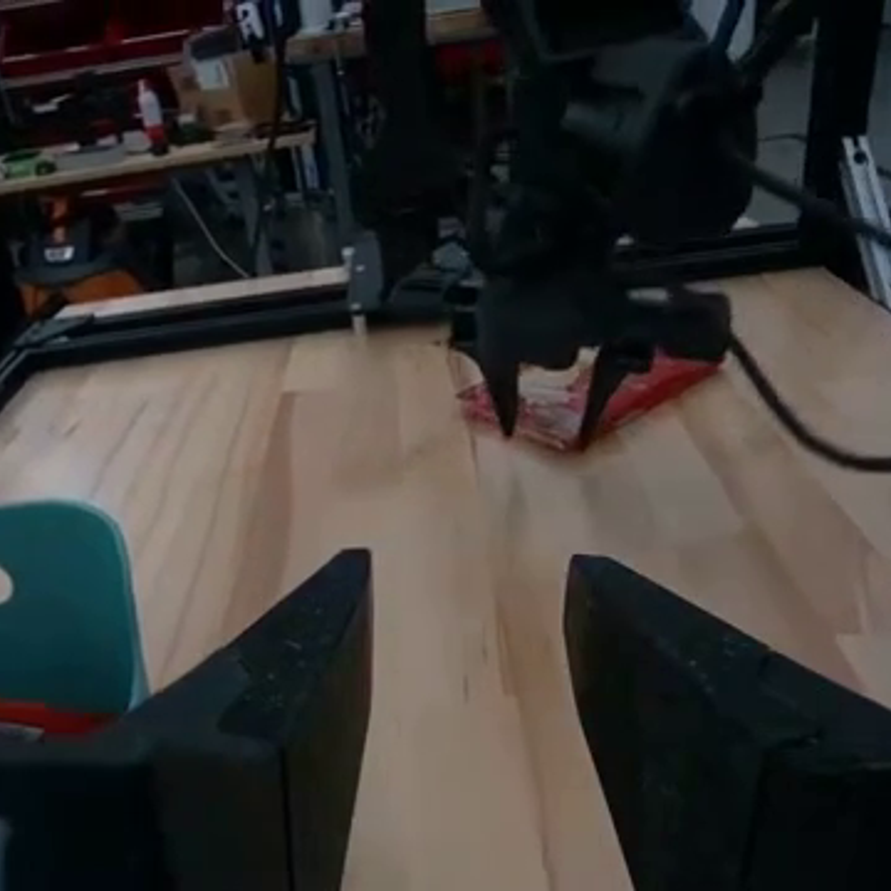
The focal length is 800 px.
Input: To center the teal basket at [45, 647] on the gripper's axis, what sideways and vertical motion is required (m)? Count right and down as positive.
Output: -0.160, 0.133
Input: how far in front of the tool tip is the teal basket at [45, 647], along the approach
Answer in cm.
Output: 18.6
